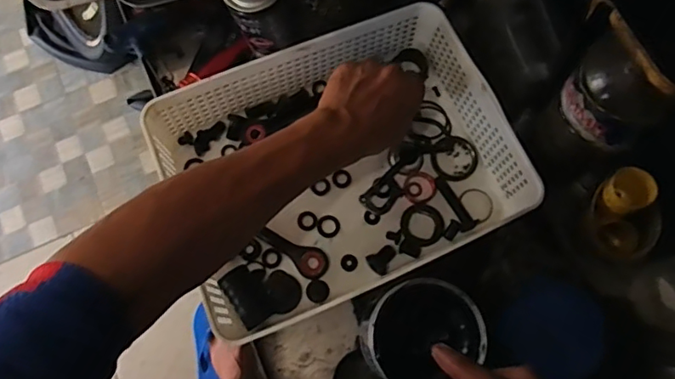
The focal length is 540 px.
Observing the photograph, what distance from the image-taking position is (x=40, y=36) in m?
1.601

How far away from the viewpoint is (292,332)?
0.576m

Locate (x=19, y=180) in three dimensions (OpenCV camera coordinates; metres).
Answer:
(-0.868, -0.026, 1.482)

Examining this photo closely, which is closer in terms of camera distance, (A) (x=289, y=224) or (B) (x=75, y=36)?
(A) (x=289, y=224)

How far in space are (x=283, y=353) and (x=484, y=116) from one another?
12.63 inches

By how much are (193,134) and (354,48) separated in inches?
7.90

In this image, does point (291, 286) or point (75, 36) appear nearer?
point (291, 286)

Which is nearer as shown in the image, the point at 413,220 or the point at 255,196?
the point at 255,196

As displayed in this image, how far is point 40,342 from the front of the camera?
0.292 m

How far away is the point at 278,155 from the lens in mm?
427

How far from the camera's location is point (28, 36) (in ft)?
5.253

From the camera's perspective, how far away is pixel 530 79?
1.641 ft

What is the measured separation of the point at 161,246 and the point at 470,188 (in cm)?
35.7

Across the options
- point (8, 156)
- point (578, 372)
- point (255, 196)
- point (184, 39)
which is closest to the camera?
point (255, 196)

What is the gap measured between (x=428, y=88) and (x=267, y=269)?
0.899ft

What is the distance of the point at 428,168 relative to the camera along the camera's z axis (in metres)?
0.593

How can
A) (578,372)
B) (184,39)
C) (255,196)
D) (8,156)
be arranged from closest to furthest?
1. (255,196)
2. (578,372)
3. (184,39)
4. (8,156)

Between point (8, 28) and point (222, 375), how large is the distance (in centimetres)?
123.7

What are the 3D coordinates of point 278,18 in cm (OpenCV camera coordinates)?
(-5.8, -16.8, 51.9)

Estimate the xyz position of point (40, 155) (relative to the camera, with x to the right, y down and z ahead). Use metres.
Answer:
(-0.827, -0.098, 1.505)

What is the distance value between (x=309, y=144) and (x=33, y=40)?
1.523 m

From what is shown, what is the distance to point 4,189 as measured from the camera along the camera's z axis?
1485 millimetres

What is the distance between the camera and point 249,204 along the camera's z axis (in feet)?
1.359
